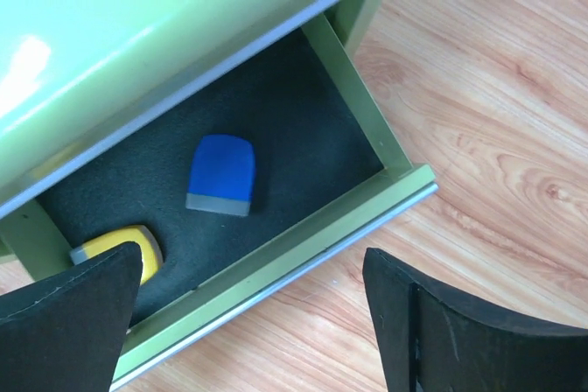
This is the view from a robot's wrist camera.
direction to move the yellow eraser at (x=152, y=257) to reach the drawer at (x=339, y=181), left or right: right
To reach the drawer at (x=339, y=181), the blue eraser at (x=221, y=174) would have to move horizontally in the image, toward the right.
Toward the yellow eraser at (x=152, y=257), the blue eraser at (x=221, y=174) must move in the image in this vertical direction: down.
